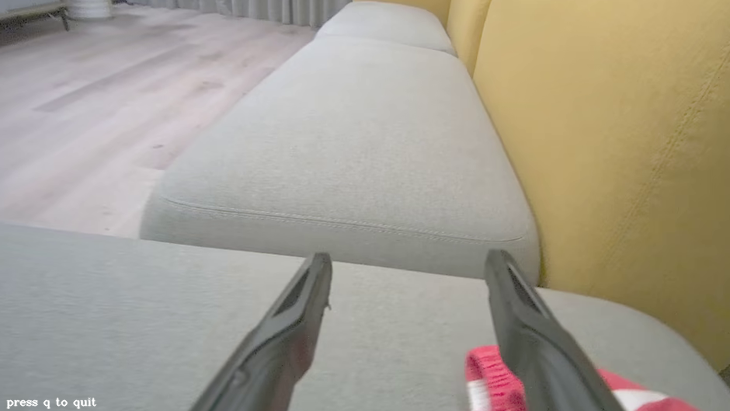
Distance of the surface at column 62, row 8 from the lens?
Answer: 250.6 centimetres.
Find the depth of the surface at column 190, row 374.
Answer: 25.1 centimetres.
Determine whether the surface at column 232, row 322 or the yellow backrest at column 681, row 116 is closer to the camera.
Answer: The surface at column 232, row 322.
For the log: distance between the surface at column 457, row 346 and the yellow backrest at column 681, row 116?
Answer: 31.3 centimetres.
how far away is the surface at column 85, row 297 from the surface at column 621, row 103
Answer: 55.4 centimetres.
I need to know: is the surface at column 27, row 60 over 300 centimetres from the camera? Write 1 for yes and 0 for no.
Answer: 0
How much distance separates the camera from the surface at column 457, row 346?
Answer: 29.0 centimetres.
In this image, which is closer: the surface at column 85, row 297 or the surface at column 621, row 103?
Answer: The surface at column 85, row 297.
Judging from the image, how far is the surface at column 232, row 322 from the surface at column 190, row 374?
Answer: 5.0 centimetres.
